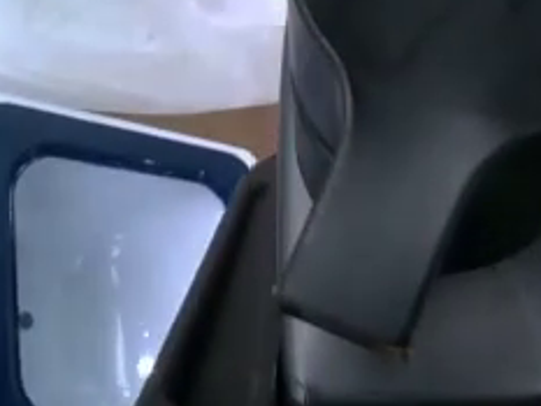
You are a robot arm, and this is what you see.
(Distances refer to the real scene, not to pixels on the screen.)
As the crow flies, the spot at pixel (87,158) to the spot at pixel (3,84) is 3 centimeters.
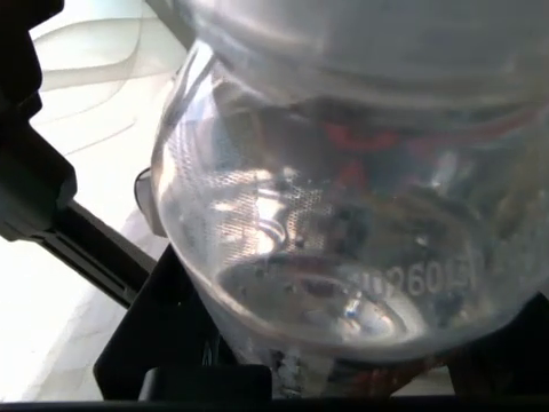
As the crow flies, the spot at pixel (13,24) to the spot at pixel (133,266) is 22 centimeters.
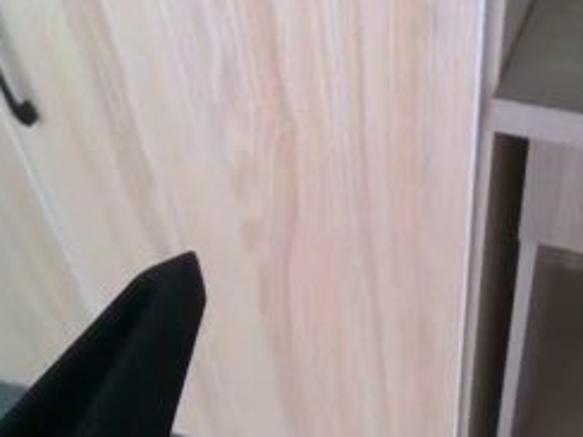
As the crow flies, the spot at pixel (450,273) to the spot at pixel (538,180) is 13 centimeters.
